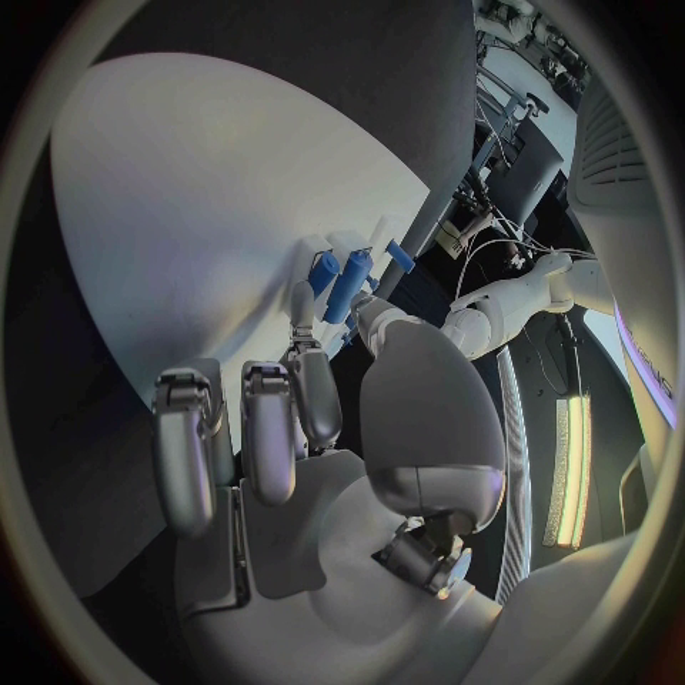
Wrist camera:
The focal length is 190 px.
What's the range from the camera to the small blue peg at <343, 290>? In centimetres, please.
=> About 15.4 centimetres
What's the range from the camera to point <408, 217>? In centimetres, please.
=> About 25.6 centimetres
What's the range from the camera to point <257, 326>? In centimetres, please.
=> About 13.1 centimetres
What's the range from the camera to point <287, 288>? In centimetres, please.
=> About 13.5 centimetres
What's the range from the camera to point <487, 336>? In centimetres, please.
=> About 32.1 centimetres
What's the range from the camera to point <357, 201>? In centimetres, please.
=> About 13.2 centimetres
